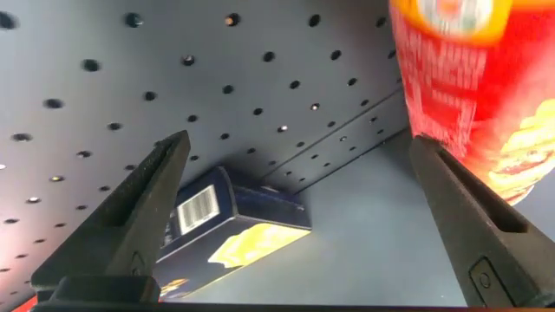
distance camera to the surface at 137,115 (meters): 0.129
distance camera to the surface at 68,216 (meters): 0.180
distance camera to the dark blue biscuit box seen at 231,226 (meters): 0.161
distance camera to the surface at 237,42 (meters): 0.113
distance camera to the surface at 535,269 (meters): 0.066
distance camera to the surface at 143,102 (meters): 0.124
